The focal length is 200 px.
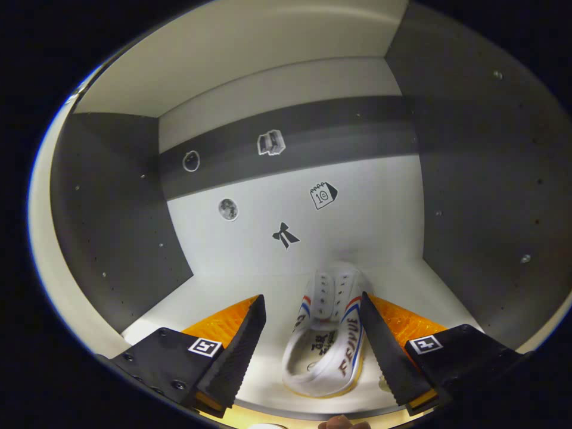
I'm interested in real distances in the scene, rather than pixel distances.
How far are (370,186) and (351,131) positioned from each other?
0.335 ft

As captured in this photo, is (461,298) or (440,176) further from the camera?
(440,176)

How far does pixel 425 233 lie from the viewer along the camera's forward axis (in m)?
0.261

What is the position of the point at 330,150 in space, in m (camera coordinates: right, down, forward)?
(0.066, -0.112, 0.271)

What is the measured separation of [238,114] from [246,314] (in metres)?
0.332

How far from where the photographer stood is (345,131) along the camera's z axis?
0.258m

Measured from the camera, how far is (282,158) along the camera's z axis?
29.0cm

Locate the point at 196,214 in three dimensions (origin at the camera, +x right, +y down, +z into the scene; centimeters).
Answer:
(-18.0, -0.2, 35.1)

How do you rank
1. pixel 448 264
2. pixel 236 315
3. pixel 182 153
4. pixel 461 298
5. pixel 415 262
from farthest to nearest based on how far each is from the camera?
1. pixel 182 153
2. pixel 415 262
3. pixel 448 264
4. pixel 461 298
5. pixel 236 315

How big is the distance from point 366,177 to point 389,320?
0.781 feet

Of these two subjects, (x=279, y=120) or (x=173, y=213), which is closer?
(x=279, y=120)

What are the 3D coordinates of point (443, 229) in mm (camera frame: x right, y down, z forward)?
(216, 22, 197)

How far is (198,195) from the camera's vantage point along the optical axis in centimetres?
33.9

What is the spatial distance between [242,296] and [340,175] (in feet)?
0.917

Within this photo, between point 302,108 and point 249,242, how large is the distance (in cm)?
27.9

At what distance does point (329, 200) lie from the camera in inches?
11.46

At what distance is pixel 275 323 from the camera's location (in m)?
0.211

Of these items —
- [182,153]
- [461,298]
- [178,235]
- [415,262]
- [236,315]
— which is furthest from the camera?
[178,235]

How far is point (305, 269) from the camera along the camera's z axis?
1.082ft

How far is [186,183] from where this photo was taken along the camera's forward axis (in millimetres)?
338

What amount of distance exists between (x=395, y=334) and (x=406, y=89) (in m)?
0.347

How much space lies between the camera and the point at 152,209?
32.3 cm

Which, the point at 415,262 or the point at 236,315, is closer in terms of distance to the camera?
the point at 236,315
